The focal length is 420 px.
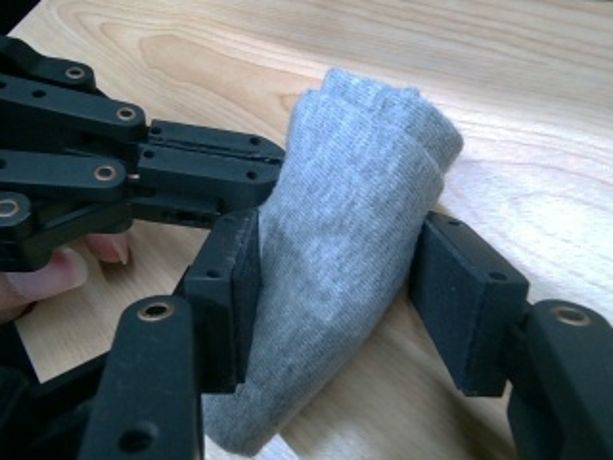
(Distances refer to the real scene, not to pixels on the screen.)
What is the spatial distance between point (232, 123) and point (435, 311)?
0.399ft

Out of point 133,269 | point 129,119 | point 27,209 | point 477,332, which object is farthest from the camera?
point 133,269

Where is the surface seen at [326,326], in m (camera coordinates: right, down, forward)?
(0.004, 0.019, 0.080)

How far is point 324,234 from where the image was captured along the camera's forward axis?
0.083 metres

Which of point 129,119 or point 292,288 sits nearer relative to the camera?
point 292,288

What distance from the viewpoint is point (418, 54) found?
14.7 cm

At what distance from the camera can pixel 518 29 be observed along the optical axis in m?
0.135

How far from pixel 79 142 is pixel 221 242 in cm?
7.0

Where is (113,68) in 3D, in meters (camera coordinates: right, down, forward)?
(-0.111, -0.093, 0.237)

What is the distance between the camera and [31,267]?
9.9 cm

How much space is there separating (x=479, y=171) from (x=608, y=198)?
31 millimetres

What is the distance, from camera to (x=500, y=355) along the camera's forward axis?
6.9 cm

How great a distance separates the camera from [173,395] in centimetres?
4.8

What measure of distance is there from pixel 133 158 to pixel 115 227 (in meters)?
0.021

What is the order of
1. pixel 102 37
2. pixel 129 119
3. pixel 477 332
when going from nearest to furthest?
pixel 477 332 < pixel 129 119 < pixel 102 37

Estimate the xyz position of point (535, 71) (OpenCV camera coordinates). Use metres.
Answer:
(0.069, -0.047, 0.125)

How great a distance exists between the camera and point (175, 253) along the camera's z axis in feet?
0.494

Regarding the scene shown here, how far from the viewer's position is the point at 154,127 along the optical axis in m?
0.113

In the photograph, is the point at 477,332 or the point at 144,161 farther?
the point at 144,161

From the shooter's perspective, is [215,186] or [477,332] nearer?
[477,332]

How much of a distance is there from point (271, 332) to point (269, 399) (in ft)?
0.042

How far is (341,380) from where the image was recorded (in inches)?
4.20

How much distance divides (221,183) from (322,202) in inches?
1.47
